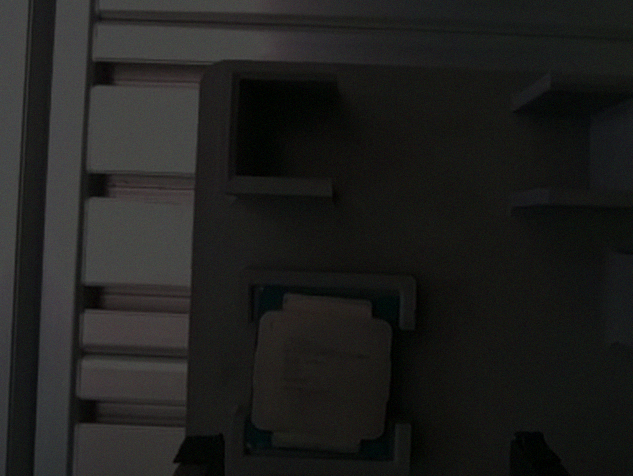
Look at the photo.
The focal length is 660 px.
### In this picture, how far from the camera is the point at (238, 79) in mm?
Roughly 186 millimetres

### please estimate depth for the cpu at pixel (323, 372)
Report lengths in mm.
Roughly 210 millimetres

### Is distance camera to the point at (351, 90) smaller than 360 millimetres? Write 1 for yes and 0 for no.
1

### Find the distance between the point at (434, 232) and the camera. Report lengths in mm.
Roughly 223 millimetres

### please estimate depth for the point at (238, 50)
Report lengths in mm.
Roughly 231 millimetres

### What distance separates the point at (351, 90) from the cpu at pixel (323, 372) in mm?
Roughly 95 millimetres

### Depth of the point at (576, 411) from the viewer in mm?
Roughly 224 millimetres

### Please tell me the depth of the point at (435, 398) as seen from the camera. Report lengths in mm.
Roughly 224 millimetres

